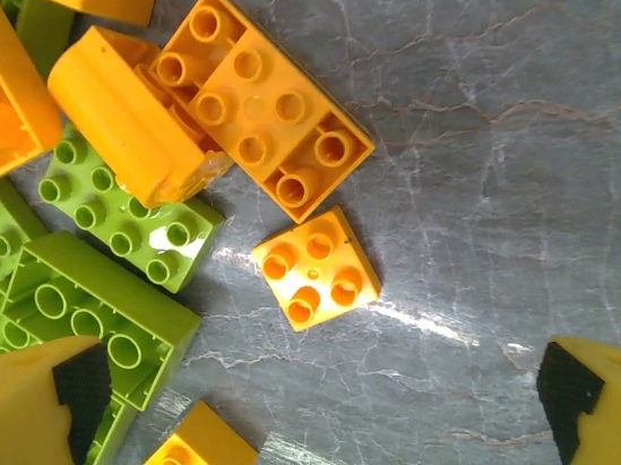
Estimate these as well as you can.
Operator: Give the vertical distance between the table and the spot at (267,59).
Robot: 19 millimetres
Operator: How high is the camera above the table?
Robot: 136 millimetres
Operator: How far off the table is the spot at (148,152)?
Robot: 32 millimetres
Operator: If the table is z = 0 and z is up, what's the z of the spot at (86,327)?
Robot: 19 millimetres
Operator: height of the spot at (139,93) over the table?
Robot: 31 millimetres
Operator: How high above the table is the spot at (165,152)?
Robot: 31 millimetres
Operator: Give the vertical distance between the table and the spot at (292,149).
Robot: 20 millimetres
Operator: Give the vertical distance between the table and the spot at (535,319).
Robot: 0 millimetres
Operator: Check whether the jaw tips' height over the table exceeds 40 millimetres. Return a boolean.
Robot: true
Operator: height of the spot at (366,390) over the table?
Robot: 0 millimetres
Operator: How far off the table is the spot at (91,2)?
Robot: 27 millimetres
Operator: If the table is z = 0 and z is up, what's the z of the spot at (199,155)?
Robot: 30 millimetres
